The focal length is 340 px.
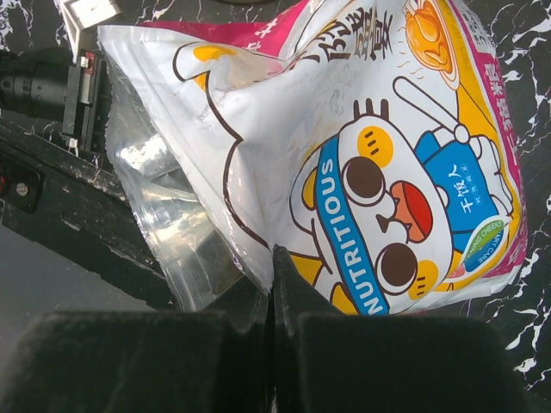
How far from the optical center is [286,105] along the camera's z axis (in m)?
0.13

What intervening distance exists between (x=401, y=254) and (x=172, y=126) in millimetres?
132

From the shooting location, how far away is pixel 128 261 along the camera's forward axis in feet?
1.56

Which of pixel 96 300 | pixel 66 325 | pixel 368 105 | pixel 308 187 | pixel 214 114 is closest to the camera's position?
pixel 66 325

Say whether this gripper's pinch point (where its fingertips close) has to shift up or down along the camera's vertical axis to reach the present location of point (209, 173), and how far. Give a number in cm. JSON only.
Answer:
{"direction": "up", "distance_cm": 3.1}

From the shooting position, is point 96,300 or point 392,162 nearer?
point 392,162

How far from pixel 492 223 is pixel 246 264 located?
17.5cm

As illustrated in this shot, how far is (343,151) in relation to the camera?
0.517 ft

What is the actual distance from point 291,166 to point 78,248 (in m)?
0.47

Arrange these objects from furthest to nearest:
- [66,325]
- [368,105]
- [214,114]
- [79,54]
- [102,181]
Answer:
[102,181], [79,54], [368,105], [214,114], [66,325]

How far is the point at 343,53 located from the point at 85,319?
0.15m

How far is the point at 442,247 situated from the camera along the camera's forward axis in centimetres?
19.2

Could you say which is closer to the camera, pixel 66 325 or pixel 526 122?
pixel 66 325

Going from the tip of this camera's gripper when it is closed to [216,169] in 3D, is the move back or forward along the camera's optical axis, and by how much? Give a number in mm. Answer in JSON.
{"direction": "back", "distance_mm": 43}

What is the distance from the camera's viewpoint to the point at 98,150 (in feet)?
1.20

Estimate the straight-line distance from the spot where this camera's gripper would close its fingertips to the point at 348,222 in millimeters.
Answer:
40

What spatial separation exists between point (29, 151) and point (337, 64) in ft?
1.67

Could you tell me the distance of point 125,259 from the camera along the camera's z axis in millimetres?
474

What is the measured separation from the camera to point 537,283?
1.164 ft

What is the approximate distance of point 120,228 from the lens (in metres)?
0.47

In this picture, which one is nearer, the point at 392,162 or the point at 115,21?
the point at 392,162

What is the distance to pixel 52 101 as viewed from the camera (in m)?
0.33

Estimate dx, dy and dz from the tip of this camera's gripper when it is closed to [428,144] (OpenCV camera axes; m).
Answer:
(0.085, -0.055, 0.035)

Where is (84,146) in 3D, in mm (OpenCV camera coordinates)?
(-200, -66, 350)

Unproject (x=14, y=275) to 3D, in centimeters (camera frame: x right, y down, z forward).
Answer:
(-42.1, 10.6, 53.7)

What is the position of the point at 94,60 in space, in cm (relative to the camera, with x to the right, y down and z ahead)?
(-17.9, -14.7, 32.9)

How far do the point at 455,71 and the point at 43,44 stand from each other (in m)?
0.50
